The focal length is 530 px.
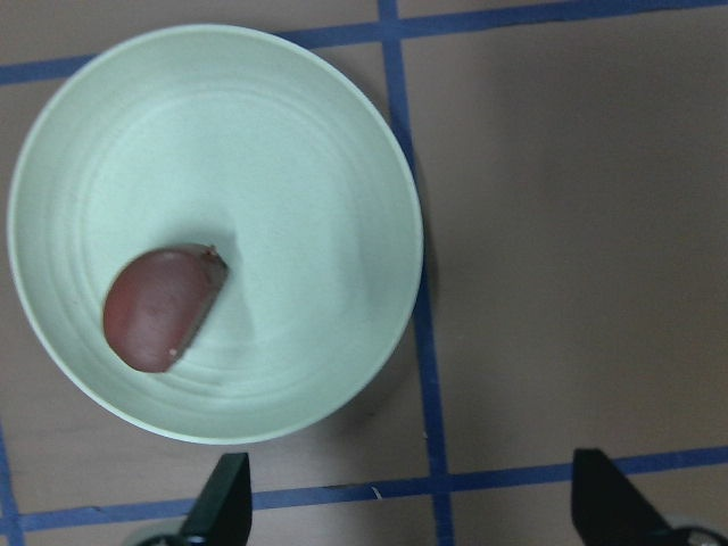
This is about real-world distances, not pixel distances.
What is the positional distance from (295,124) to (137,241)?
102 mm

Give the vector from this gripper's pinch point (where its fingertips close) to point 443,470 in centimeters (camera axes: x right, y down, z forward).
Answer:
(2.9, 4.9, 12.8)

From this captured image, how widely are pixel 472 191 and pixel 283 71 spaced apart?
0.112m

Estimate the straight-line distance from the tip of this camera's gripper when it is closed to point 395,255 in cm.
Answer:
12.2

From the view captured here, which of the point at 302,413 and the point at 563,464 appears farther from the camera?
the point at 563,464

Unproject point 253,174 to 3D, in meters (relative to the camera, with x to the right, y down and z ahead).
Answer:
(-0.059, -0.052, 0.272)

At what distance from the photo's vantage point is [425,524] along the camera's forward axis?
0.955ft

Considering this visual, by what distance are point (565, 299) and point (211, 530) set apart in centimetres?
22.2

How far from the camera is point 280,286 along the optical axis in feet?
0.907

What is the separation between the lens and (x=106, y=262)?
0.902ft

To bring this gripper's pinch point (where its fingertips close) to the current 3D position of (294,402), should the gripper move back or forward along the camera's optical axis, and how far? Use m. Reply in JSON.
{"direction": "forward", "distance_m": 0.111}

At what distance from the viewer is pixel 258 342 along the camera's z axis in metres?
0.279

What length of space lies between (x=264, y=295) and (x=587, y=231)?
6.79 inches

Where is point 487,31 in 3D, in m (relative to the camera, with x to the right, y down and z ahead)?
(0.061, -0.124, 0.268)

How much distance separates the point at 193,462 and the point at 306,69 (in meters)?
0.215

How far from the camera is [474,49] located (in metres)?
0.269

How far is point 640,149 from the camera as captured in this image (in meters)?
0.272

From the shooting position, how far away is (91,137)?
263mm

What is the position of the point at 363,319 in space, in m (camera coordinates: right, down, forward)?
(-0.002, 0.023, 0.271)

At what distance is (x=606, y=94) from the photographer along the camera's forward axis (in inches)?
10.63

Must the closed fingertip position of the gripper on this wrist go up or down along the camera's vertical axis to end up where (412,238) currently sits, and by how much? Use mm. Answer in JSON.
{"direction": "up", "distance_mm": 75}

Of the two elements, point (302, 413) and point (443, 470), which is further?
point (443, 470)

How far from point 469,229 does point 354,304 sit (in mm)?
72

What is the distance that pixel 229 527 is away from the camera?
0.406 ft
